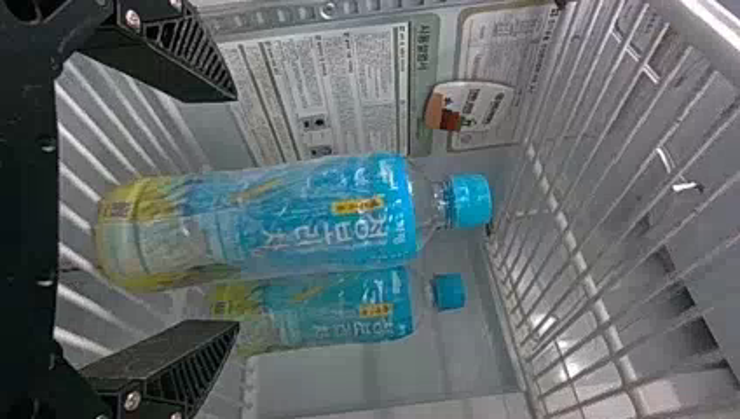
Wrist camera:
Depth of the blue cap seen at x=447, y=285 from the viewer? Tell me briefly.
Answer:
Approximately 30.2 cm.
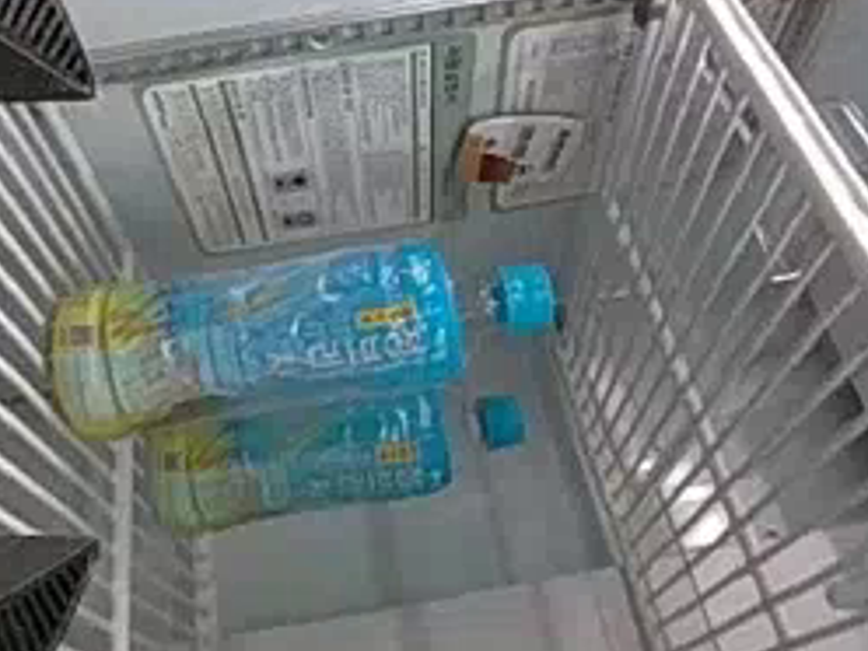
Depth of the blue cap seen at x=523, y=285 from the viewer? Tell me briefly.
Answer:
Approximately 32.5 cm.
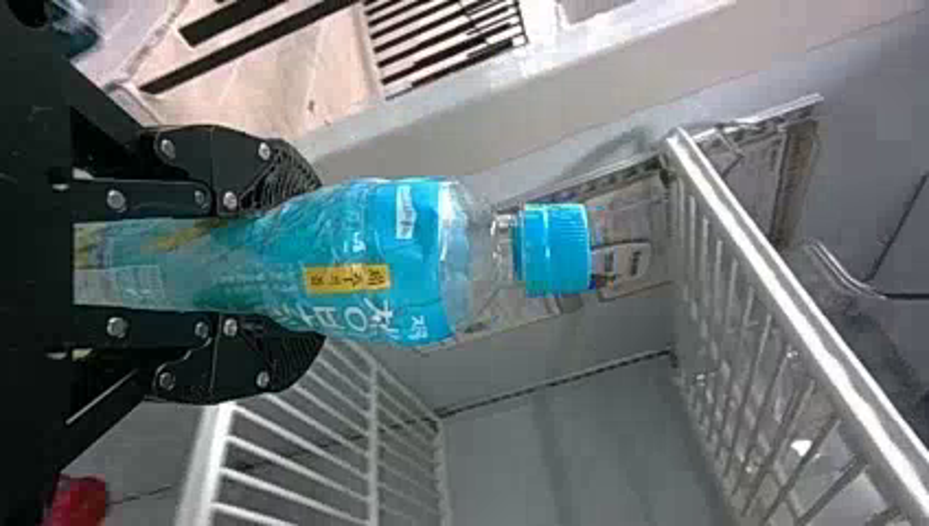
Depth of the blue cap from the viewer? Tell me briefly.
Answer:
Approximately 11.3 cm.
